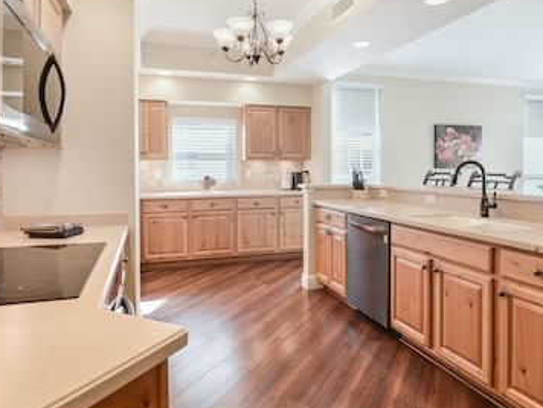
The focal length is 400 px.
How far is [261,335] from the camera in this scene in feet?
10.1

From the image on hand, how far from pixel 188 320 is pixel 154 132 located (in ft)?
9.01

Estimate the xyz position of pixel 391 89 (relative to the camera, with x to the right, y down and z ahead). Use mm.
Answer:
(1893, -1829, 6173)

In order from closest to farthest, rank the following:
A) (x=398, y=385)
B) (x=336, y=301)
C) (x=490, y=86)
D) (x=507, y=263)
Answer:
(x=507, y=263) < (x=398, y=385) < (x=336, y=301) < (x=490, y=86)

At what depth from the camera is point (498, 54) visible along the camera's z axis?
5.27 metres

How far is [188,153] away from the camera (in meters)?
5.65

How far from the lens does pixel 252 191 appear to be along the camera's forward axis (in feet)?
18.2

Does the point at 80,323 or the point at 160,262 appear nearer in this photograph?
the point at 80,323

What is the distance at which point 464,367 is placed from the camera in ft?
7.58

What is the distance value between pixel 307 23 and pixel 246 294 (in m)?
2.86

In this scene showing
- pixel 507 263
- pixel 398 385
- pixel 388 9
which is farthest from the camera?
pixel 388 9

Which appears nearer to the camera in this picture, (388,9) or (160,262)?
(388,9)

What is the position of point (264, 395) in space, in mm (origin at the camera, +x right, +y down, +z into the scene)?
(-37, 1036, 2301)

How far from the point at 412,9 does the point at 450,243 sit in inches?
69.0

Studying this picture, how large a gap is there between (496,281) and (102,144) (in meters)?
2.29

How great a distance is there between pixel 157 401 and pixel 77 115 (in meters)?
1.90

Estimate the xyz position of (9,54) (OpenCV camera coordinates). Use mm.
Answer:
(-753, -434, 1123)

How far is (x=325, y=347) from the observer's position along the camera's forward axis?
287 cm

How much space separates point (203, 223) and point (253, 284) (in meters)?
1.16

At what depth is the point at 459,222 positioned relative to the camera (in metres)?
2.69

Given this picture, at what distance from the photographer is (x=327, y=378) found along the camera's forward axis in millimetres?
2480

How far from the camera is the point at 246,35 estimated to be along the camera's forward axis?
318 centimetres

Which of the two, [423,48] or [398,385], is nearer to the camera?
[398,385]
